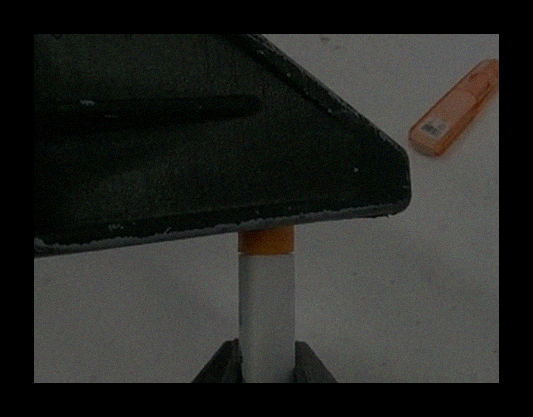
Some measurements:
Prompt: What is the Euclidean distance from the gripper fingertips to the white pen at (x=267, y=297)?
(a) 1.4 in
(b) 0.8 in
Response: a

